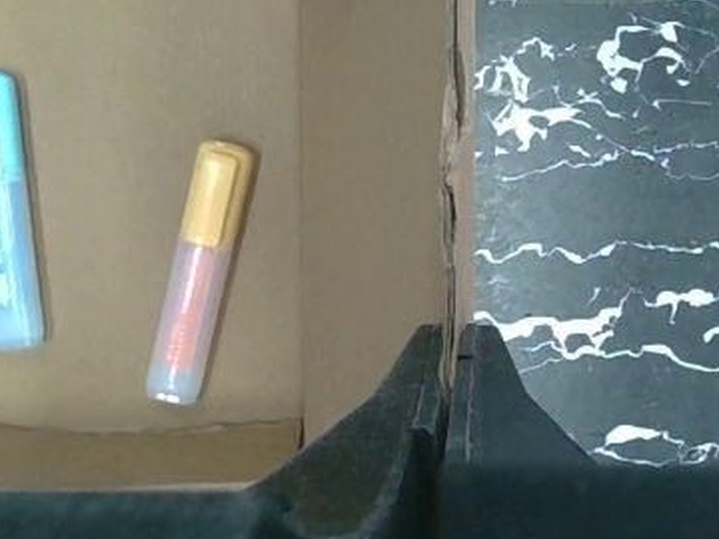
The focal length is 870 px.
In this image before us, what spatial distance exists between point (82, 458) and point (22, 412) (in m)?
0.043

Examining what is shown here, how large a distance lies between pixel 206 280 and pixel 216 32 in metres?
0.107

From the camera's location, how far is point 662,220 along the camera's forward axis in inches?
15.66

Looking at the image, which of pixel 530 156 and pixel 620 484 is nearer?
pixel 620 484

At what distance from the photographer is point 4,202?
38.8 centimetres

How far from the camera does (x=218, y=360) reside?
1.338 feet

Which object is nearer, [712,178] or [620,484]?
[620,484]

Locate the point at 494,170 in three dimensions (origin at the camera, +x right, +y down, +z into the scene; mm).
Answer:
(63, -46, 397)

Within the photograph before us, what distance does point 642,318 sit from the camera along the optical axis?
0.405 meters

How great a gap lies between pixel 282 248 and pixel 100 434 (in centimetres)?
11.4

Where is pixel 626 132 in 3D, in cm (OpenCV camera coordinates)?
(12.6, -6.4, 39.2)

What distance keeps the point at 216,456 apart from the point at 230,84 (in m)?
0.160

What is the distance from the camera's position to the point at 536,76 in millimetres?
390

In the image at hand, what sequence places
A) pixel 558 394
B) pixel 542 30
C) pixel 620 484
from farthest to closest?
pixel 558 394, pixel 542 30, pixel 620 484

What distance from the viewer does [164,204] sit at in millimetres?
398

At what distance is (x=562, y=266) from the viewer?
0.403 metres

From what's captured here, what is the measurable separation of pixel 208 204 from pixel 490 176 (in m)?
0.125

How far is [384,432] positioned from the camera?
96 millimetres

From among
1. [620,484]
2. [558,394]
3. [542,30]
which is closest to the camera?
[620,484]

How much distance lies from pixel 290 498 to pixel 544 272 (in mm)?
340

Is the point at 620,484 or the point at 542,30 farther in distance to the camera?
the point at 542,30

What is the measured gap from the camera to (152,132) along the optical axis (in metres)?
0.393

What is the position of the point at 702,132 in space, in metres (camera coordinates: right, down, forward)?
(0.163, -0.065, 0.391)
